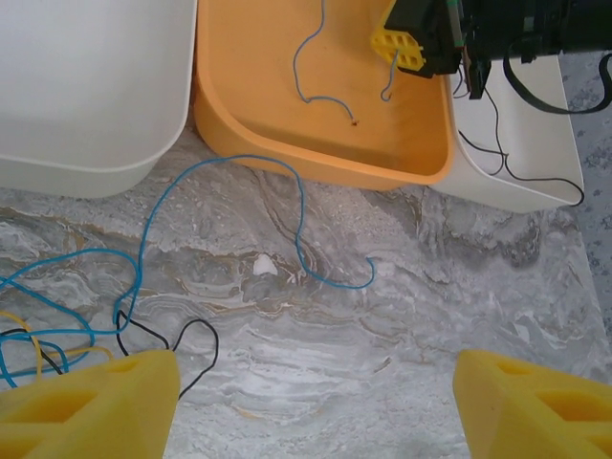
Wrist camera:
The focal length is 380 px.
Operator: what depth is the point at (454, 348) at
Robot: 40 cm
Operator: Could you estimate how far the point at (370, 371) is from the camera?
Robot: 34 cm
Operator: which one is more distant the point at (487, 398) or the point at (529, 175)
Robot: The point at (529, 175)
Operator: Give me the depth of the point at (175, 336).
Robot: 26 cm
Operator: Give the depth of the point at (584, 329) relative to the camera.
Robot: 55 cm
